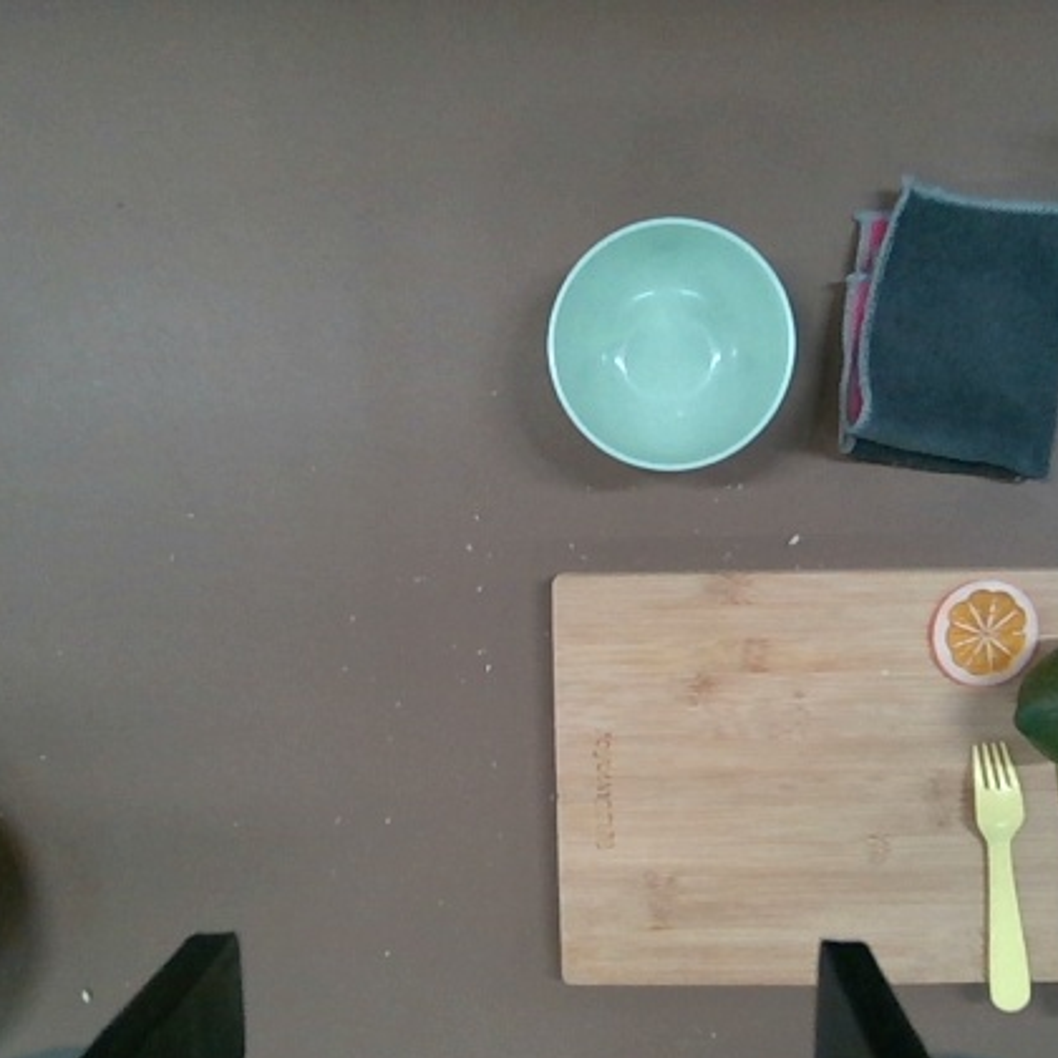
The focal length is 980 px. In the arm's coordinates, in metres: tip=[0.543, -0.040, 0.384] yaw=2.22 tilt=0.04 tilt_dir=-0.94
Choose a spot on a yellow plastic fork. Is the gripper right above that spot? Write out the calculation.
Yellow plastic fork: pixel (996, 792)
Going straight down, the gripper lands at: (602, 639)
Offset right in the picture ≈ 0.212 m
Offset up in the picture ≈ -0.084 m
Picture right, in the arm's axes = (cos(yaw), sin(yaw)) = (cos(2.22), sin(2.22)) = (-0.605, 0.797)
Picture up, in the arm's axes = (-sin(yaw), cos(yaw)) = (-0.797, -0.605)
Move = offset right × picture right + offset up × picture up = 0.212 × (-0.605, 0.797) + (-0.084) × (-0.797, -0.605) = (-0.061, 0.220) m
New position = tip + move = (0.543, -0.040) + (-0.061, 0.220) = (0.482, 0.180) m
Length of the move = √((-0.061)² + 0.220²) = 0.228 m
Lined up (within 0.02 m)? 0.228 ≥ 0.02, so no
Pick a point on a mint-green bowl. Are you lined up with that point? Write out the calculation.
Mint-green bowl: pixel (673, 341)
Going straight down, the gripper lands at: (602, 639)
Offset right in the picture ≈ 0.039 m
Offset up in the picture ≈ 0.157 m
Picture right, in the arm's axes = (cos(yaw), sin(yaw)) = (cos(2.22), sin(2.22)) = (-0.605, 0.797)
Picture up, in the arm's axes = (-sin(yaw), cos(yaw)) = (-0.797, -0.605)
Move = offset right × picture right + offset up × picture up = 0.039 × (-0.605, 0.797) + 0.157 × (-0.797, -0.605) = (-0.149, -0.064) m
New position = tip + move = (0.543, -0.040) + (-0.149, -0.064) = (0.394, -0.104) m
Length of the move = √((-0.149)² + (-0.064)²) = 0.162 m
Lined up (within 0.02 m)? 0.162 ≥ 0.02, so no
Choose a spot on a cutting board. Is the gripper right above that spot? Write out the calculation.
Cutting board: pixel (762, 729)
Going straight down, the gripper lands at: (602, 639)
Offset right in the picture ≈ 0.086 m
Offset up in the picture ≈ -0.050 m
Picture right, in the arm's axes = (cos(yaw), sin(yaw)) = (cos(2.22), sin(2.22)) = (-0.605, 0.797)
Picture up, in the arm's axes = (-sin(yaw), cos(yaw)) = (-0.797, -0.605)
Move = offset right × picture right + offset up × picture up = 0.086 × (-0.605, 0.797) + (-0.050) × (-0.797, -0.605) = (-0.012, 0.099) m
New position = tip + move = (0.543, -0.040) + (-0.012, 0.099) = (0.531, 0.059) m
Length of the move = √((-0.012)² + 0.099²) = 0.100 m
Lined up (within 0.02 m)? 0.100 ≥ 0.02, so no
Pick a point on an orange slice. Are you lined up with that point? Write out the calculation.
Orange slice: pixel (986, 623)
Going straight down, the gripper lands at: (602, 639)
Offset right in the picture ≈ 0.205 m
Offset up in the picture ≈ 0.007 m
Picture right, in the arm's axes = (cos(yaw), sin(yaw)) = (cos(2.22), sin(2.22)) = (-0.605, 0.797)
Picture up, in the arm's axes = (-sin(yaw), cos(yaw)) = (-0.797, -0.605)
Move = offset right × picture right + offset up × picture up = 0.205 × (-0.605, 0.797) + 0.007 × (-0.797, -0.605) = (-0.130, 0.159) m
New position = tip + move = (0.543, -0.040) + (-0.130, 0.159) = (0.413, 0.119) m
Length of the move = √((-0.130)² + 0.159²) = 0.205 m
Lined up (within 0.02 m)? 0.205 ≥ 0.02, so no
